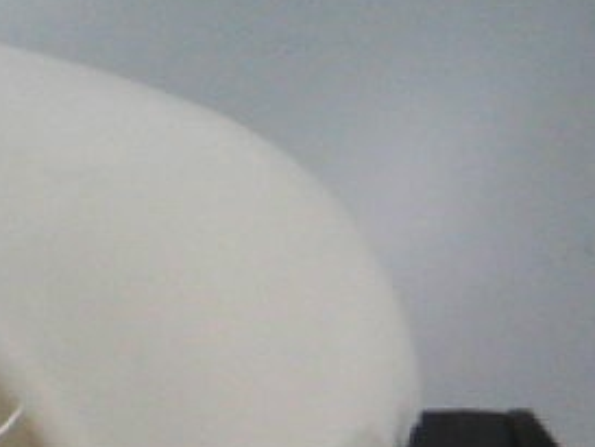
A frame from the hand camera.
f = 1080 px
Depth reading at pixel (583, 293)? Roughly is fine. Say it as you would aloud.

one hundred twenty centimetres

Depth reading at pixel (332, 90)? Roughly is fine. Say it as you would aloud.

one hundred forty-two centimetres

Depth reading at pixel (125, 430)? Roughly is fine. Say it as you would aloud.

eighteen centimetres

Depth reading at pixel (16, 369)? Roughly is fine. Say it as you would aloud.

eighteen centimetres

Depth reading at pixel (397, 62)? Roughly is fine. Say it as you would aloud.

one hundred forty-four centimetres

Depth reading at pixel (452, 99)? Roughly is fine. Say it as you would aloud.

one hundred thirty-nine centimetres

Along the viewing direction, how far away is pixel (330, 317)? Roughly is fine. Say it as you would aloud.

twenty-eight centimetres

